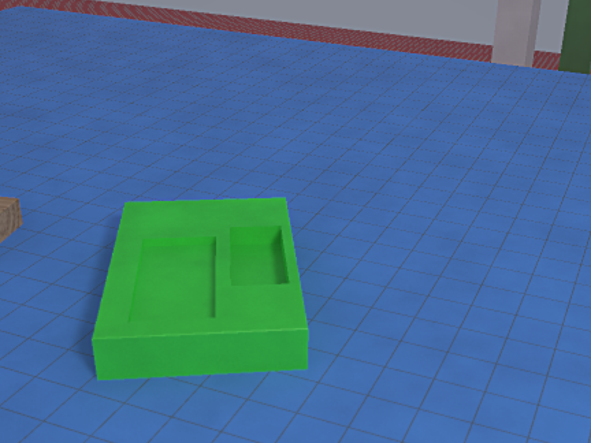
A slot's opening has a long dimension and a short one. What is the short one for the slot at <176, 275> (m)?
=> 0.042 meters.
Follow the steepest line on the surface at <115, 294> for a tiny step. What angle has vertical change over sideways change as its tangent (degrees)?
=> 0 degrees.
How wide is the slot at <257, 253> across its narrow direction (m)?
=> 0.031 meters.
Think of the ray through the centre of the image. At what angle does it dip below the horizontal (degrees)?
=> 25 degrees.
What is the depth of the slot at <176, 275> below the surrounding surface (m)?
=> 0.005 meters.
